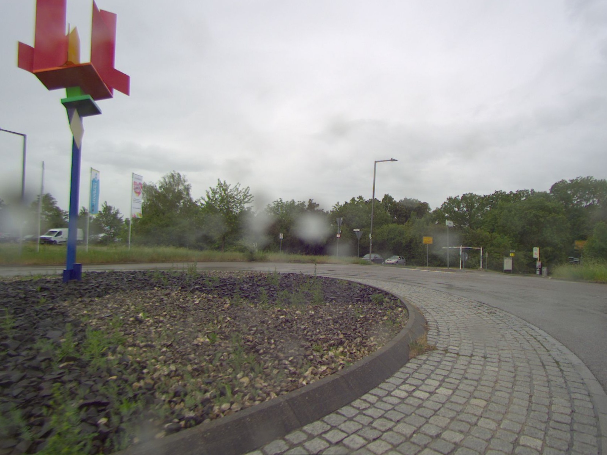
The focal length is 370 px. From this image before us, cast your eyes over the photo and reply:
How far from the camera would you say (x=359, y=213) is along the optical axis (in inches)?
2525

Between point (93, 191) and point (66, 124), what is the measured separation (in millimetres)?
29971

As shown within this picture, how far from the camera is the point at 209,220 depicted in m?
34.4

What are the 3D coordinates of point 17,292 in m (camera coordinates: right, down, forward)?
(-5.17, 1.14, 6.94)

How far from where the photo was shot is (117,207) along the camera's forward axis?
6358 centimetres

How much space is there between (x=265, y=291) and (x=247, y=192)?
1188 inches

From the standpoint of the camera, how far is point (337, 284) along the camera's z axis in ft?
33.4

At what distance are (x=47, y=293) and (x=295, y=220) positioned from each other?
52650mm

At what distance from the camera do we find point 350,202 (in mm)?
76825

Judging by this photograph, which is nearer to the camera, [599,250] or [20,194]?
[599,250]

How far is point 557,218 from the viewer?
69.7 meters

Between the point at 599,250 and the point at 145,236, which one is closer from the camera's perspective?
the point at 599,250

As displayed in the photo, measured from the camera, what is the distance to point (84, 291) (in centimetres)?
720

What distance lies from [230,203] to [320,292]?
2936 centimetres

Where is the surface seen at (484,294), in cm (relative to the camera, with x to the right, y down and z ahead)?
(479, 169, 969)

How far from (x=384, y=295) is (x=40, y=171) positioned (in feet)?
112

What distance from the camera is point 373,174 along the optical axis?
3051cm

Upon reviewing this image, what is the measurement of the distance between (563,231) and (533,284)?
70847 mm

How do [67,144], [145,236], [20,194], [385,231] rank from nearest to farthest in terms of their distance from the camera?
[67,144] → [20,194] → [145,236] → [385,231]

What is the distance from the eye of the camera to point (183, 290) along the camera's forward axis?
7691 mm

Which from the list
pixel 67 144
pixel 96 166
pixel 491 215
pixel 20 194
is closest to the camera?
pixel 67 144

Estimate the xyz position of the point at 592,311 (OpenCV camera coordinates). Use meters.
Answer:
(6.13, 1.72, 7.71)

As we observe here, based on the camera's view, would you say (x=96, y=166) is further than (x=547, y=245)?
No
